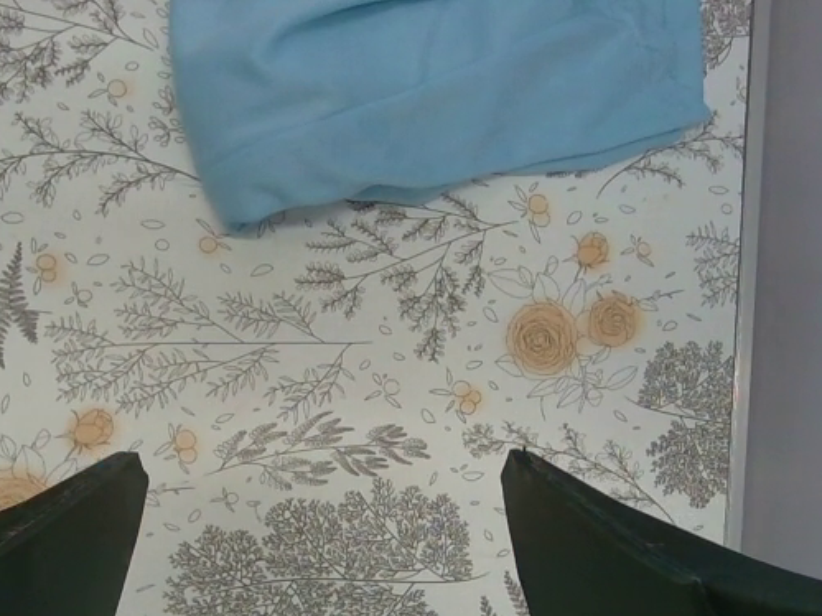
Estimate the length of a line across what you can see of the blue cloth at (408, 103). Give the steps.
Physical size ≈ 27.3 cm
Endpoints: (178, 103), (704, 103)
Size in pixels = 704 − 178 = 526 px
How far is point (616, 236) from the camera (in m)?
0.347
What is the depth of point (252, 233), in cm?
32.5
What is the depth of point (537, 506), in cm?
12.6
